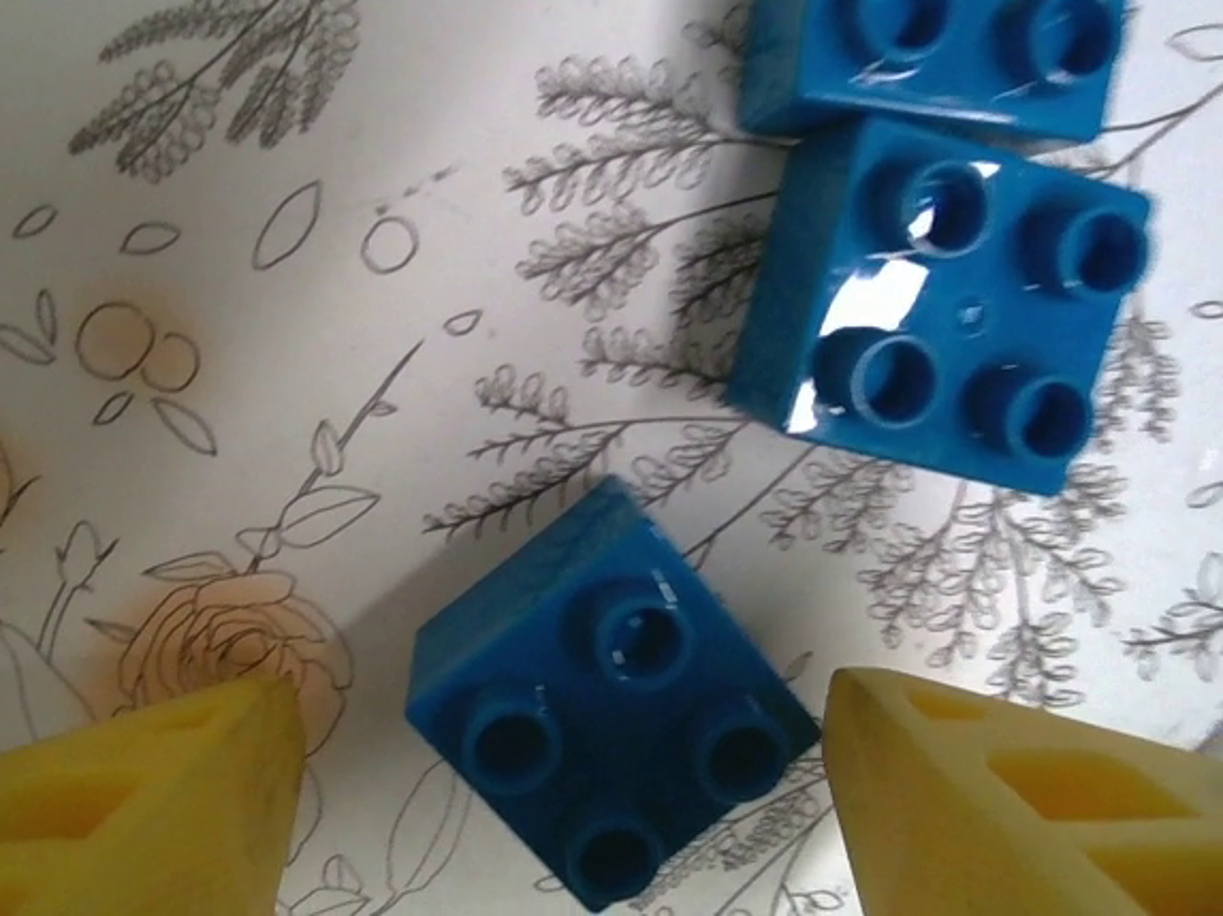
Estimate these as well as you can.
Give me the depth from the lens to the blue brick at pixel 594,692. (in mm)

roughly 84 millimetres

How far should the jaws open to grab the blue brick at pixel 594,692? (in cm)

roughly 3.0 centimetres

